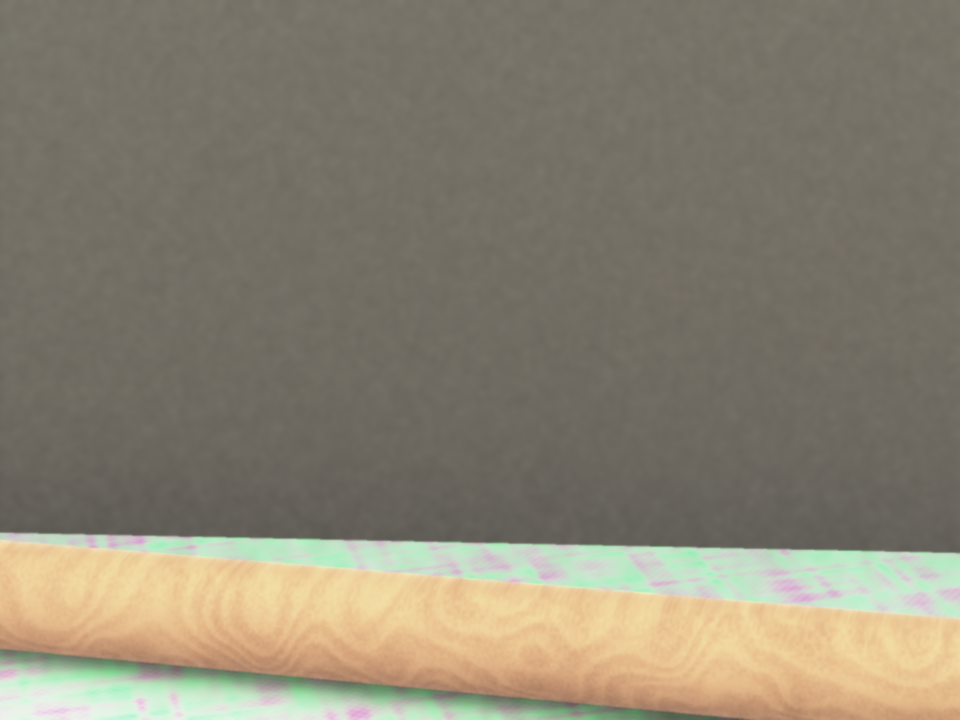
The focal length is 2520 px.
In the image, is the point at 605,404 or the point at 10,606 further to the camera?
the point at 605,404

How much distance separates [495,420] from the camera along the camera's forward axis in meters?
0.62

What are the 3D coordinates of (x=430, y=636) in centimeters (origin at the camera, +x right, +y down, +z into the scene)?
(-1.1, 5.9, 53.5)

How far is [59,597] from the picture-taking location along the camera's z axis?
558mm

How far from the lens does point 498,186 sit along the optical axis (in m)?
0.60

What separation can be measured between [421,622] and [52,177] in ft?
0.52

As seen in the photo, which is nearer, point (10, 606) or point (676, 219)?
point (10, 606)

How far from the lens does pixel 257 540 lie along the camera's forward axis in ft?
2.10

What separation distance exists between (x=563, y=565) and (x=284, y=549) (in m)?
0.07

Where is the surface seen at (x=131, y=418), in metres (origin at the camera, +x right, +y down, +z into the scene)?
(-0.088, 0.015, 0.635)

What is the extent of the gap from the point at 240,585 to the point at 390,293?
0.10 metres

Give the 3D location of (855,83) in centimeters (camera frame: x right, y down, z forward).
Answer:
(8.7, -6.4, 58.5)

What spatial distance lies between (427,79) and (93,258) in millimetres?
96

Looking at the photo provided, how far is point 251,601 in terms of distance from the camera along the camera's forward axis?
21.54 inches

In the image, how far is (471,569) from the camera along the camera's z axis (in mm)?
616

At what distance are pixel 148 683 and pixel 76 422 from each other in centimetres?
10.1

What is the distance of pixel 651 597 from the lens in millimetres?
531

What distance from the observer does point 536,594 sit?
535 mm

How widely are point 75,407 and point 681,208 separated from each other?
16.2 centimetres

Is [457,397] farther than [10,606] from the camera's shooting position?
Yes

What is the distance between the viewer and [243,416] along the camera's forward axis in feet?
2.07
